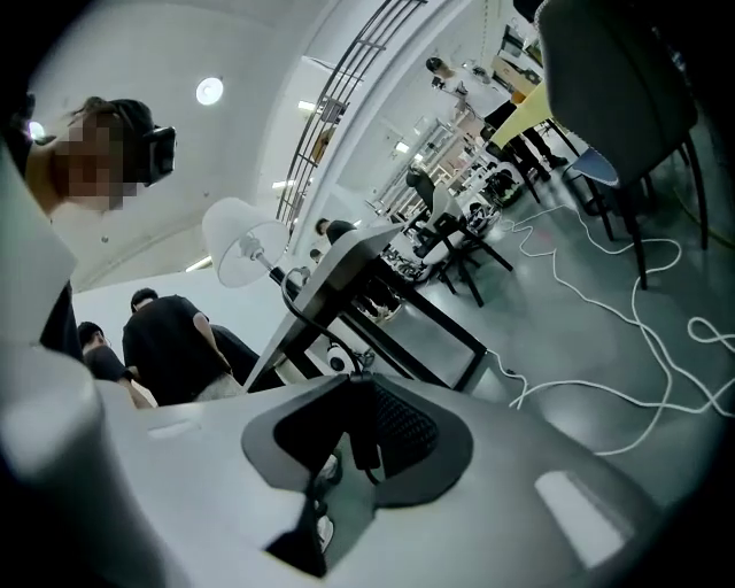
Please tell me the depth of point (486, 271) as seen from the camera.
approximately 1.261 metres
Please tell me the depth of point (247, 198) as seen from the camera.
approximately 4.526 metres
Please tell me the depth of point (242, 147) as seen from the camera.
approximately 3.096 metres
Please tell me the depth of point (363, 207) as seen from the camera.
approximately 3.083 metres
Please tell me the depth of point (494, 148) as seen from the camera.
approximately 1.687 metres
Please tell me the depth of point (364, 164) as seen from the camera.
approximately 3.281 metres
